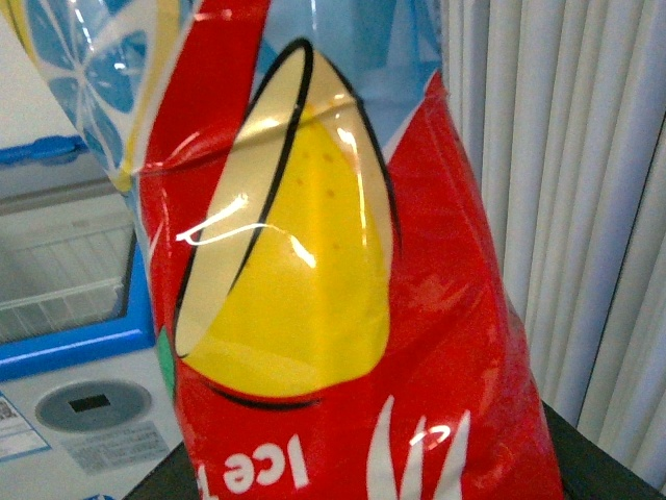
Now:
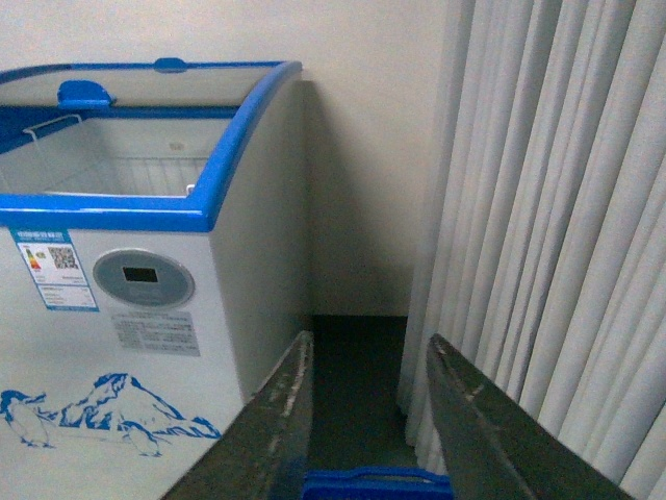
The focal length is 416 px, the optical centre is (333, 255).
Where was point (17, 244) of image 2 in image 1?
out of view
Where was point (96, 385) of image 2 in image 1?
out of view
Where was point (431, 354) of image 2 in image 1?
on the gripper
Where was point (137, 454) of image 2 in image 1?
out of view
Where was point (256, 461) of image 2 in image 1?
on the gripper
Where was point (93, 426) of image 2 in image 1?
out of view
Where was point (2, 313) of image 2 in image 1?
out of view
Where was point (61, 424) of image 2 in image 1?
out of view
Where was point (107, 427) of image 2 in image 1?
out of view
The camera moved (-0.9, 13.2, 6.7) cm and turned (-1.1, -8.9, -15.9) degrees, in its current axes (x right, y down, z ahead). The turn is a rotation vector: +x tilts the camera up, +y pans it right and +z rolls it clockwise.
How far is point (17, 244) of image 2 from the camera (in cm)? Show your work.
Match in image 1: out of view, so can't triangulate
Depth by eye ≈ 47.6 cm
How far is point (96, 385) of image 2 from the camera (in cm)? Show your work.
Match in image 1: out of view, so can't triangulate
Depth by eye ≈ 57.7 cm
